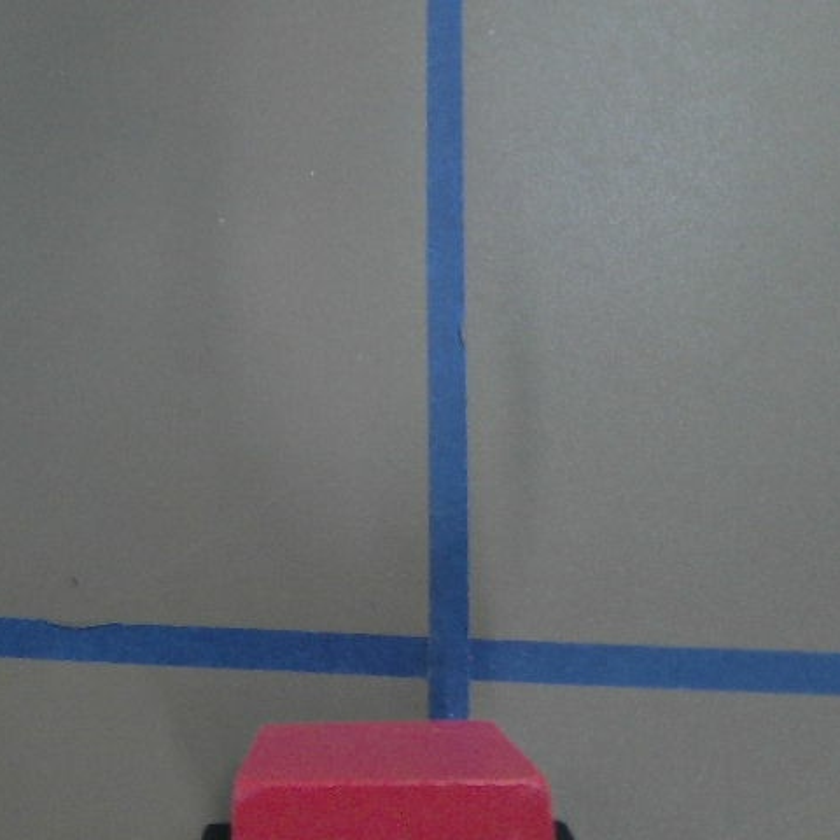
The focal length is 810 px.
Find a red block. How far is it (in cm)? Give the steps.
Position in the image: (419, 779)
Endpoints: (237, 780), (545, 780)
Apparent span = 545 - 237 = 308 px
Actual span ~ 5.2 cm
Depth = focal length * actual span / apparent span = 810 * 5.2 / 308 = 13.7 cm
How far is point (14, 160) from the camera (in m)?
0.235
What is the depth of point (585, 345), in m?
0.214
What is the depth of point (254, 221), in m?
0.227
